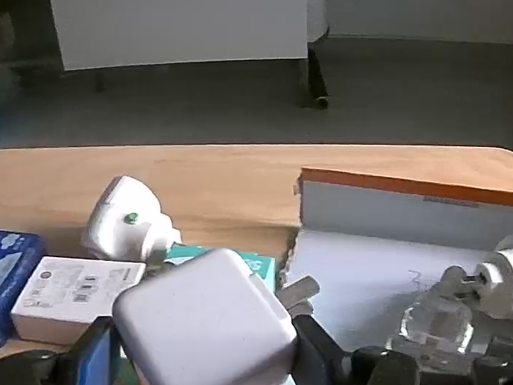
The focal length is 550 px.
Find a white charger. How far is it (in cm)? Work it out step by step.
Pixel: (206, 337)
Endpoints: (139, 373), (280, 302)
Span in pixels = √((280 - 139)² + (373 - 302)²) = 158 px
Real span ≈ 3.7 cm
Distance = focal length × real span / span in pixels = 550 × 3.7 / 158 = 12.9 cm
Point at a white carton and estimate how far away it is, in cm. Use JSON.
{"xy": [68, 294], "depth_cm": 32.7}
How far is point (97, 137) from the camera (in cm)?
133.2
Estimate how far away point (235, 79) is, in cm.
151.0
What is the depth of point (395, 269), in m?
0.345
